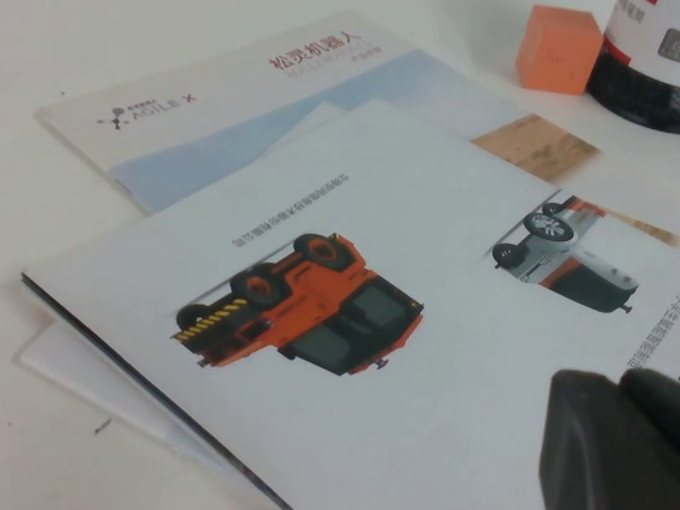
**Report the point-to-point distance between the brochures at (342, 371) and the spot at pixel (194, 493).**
About 67 mm

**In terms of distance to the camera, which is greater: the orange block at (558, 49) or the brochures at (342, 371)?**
The orange block

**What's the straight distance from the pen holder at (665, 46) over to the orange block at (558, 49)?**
About 57 mm

